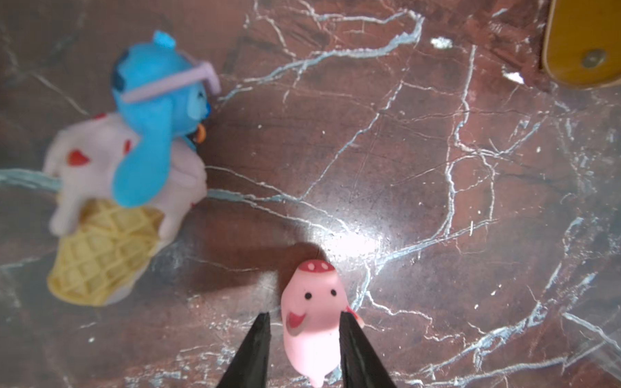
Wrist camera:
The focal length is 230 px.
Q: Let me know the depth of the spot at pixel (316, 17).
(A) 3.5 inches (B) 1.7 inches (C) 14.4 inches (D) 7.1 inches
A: A
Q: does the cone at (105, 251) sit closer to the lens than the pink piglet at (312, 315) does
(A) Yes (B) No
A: A
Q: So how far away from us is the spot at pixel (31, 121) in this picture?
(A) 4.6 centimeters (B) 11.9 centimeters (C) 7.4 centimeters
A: C
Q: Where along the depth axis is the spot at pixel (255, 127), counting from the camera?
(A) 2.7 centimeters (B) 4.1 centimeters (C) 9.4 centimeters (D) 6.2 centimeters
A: C
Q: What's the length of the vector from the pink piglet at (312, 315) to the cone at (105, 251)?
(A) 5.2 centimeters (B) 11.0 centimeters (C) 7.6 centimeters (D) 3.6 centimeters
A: C
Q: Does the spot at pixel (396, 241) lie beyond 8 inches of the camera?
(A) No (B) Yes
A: A
